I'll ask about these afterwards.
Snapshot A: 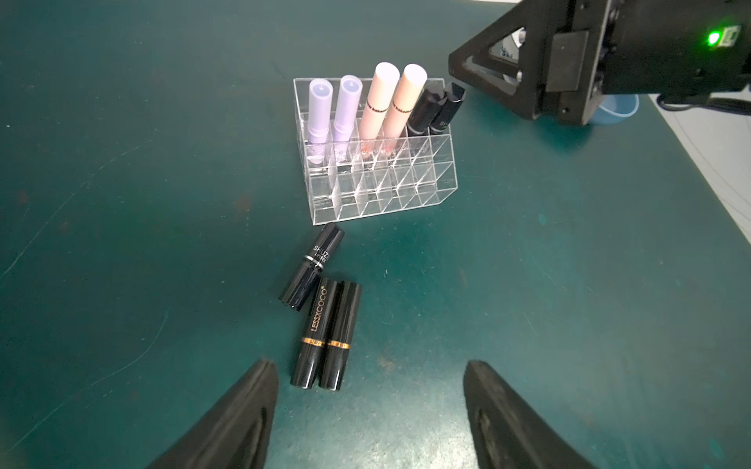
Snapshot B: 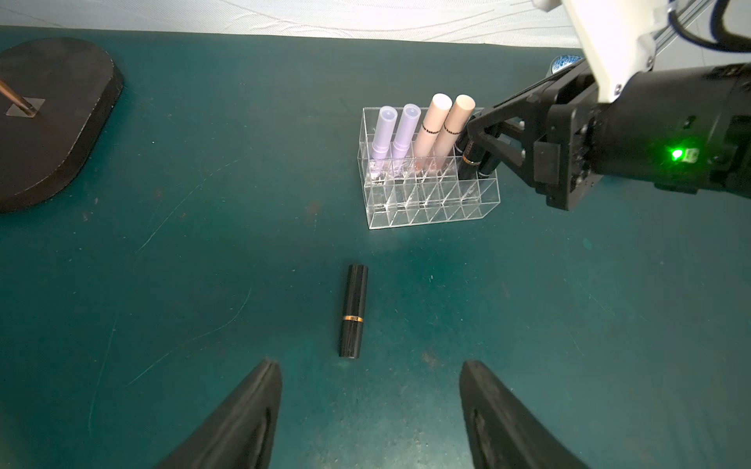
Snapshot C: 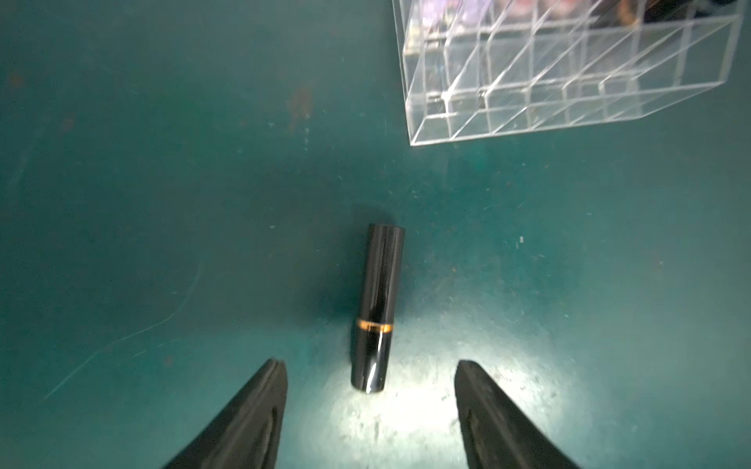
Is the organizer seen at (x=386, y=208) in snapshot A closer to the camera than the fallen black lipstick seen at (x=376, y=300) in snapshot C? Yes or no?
no
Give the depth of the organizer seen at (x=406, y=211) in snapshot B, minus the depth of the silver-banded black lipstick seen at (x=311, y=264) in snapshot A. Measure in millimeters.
73
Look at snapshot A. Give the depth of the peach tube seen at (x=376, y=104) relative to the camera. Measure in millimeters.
188
